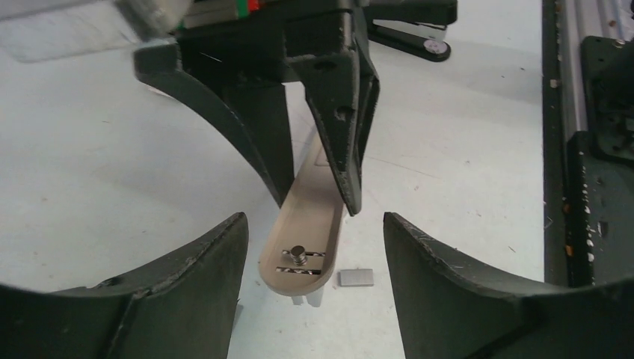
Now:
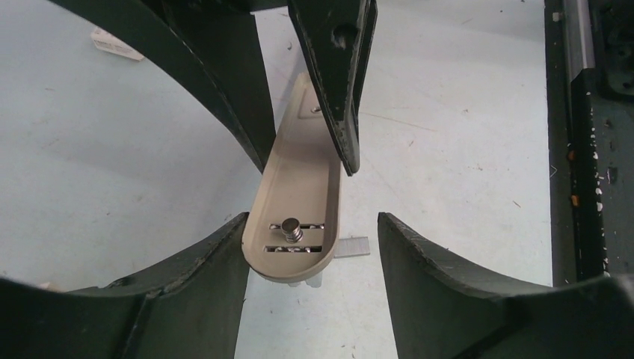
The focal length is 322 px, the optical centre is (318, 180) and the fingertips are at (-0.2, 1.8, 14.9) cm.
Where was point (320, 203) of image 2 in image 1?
[324, 236]
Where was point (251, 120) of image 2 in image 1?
[275, 165]
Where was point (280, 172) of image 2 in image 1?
[295, 209]
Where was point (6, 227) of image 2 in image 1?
[56, 237]
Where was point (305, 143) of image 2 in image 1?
[317, 188]
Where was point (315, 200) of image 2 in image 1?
[320, 233]
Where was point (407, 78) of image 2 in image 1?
[416, 131]
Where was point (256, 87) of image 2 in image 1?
[281, 139]
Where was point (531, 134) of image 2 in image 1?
[528, 186]
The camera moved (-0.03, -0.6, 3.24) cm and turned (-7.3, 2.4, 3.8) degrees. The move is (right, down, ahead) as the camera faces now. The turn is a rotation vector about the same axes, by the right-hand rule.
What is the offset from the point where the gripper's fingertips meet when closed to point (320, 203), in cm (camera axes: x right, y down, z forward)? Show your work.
Match in image 1: (324, 236)
Lens distortion: small
Corrected for the turn = (324, 236) rotated by (7.3, -2.4, -3.8) degrees = (313, 194)
Shift in y = 194 − 203 = -9 px, too small to triangulate
Estimated depth ≈ 13.8 cm
Right of the camera = (x − centre x) × depth ÷ focal length = (320 − 318) × 13.8 ÷ 322 = 0.1 cm
Down from the camera = (y − centre y) × depth ÷ focal length = (203 − 180) × 13.8 ÷ 322 = 1.0 cm
From the fingertips = (right, down, depth) − fingertips = (0.1, 1.0, 13.8) − (-0.2, 1.8, 14.9) = (0.3, -0.8, -1.1) cm
Between the fingers? maybe
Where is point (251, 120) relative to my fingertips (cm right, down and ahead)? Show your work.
Match in image 1: (275, 165)
Lens distortion: too large to triangulate
Estimated depth ≈ 13.9 cm
Right of the camera = (x − centre x) × depth ÷ focal length = (251 − 318) × 13.9 ÷ 322 = -2.9 cm
Down from the camera = (y − centre y) × depth ÷ focal length = (120 − 180) × 13.9 ÷ 322 = -2.6 cm
From the fingertips = (right, down, depth) − fingertips = (-2.9, -2.6, 13.9) − (-0.2, 1.8, 14.9) = (-2.7, -4.4, -1.0) cm
Between the fingers? no
